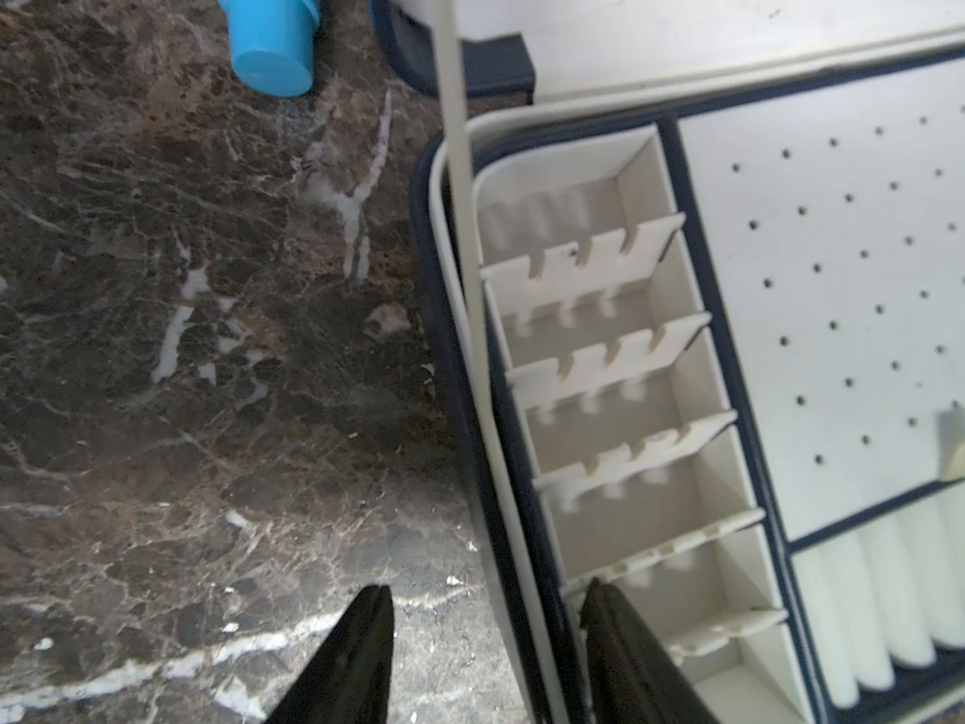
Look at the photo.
[request] Please say distance from gripper finger tip until the lid at (545, 48). Report lengths in mm. Roughly is fine.
[reply] 118
